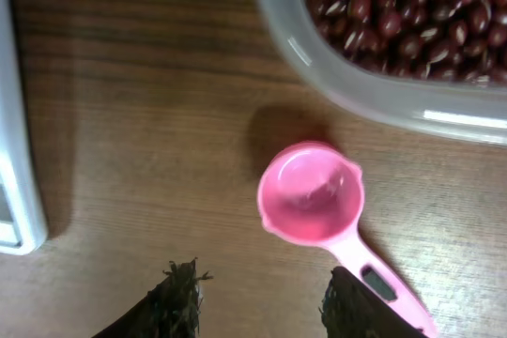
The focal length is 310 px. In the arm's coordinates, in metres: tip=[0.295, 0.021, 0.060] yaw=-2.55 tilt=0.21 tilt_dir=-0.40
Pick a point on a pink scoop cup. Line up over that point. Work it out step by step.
Pink scoop cup: pixel (311, 189)
Where the gripper would land: (279, 213)
Gap right in the picture ≈ 0.015 m
Gap up in the picture ≈ 0.008 m
Picture right, in the arm's axes = (cos(yaw), sin(yaw)) = (cos(-2.55), sin(-2.55)) = (-0.830, -0.558)
Picture up, in the arm's axes = (-sin(yaw), cos(yaw)) = (0.558, -0.830)
Move = gap right × picture right + gap up × picture up = 0.015 × (-0.830, -0.558) + 0.008 × (0.558, -0.830) = (-0.008, -0.015) m
Target = tip + move = (0.295, 0.021) + (-0.008, -0.015) = (0.287, 0.006) m
Length of the move = √((-0.008)² + (-0.015)²) = 0.017 m
Lined up before the move (within 0.02 m)? 0.017 < 0.02, so yes
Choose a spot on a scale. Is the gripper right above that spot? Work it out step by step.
Scale: pixel (7, 220)
Where the gripper would land: (279, 213)
Gap right in the picture ≈ -0.152 m
Gap up in the picture ≈ -0.012 m
Picture right, in the arm's axes = (cos(yaw), sin(yaw)) = (cos(-2.55), sin(-2.55)) = (-0.830, -0.558)
Picture up, in the arm's axes = (-sin(yaw), cos(yaw)) = (0.558, -0.830)
Move = gap right × picture right + gap up × picture up = -0.152 × (-0.830, -0.558) + (-0.012) × (0.558, -0.830) = (0.119, 0.095) m
Target = tip + move = (0.295, 0.021) + (0.119, 0.095) = (0.414, 0.116) m
Length of the move = √(0.119² + 0.095²) = 0.152 m
Lined up (within 0.02 m)? 0.152 ≥ 0.02, so no
